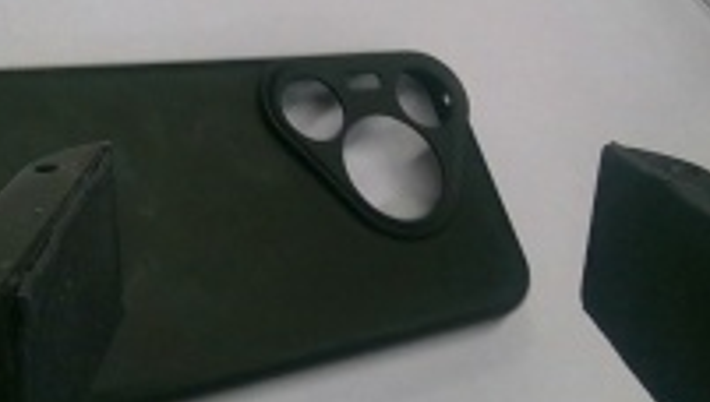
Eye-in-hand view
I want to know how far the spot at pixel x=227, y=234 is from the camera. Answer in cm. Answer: 16.7 centimetres
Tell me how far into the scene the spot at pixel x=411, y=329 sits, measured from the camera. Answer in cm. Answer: 18.2 centimetres
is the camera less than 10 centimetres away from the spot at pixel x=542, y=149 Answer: no
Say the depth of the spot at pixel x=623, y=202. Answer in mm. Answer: 103 millimetres
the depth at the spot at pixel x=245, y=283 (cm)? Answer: 16.4 centimetres
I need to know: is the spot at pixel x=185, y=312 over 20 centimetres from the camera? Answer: no
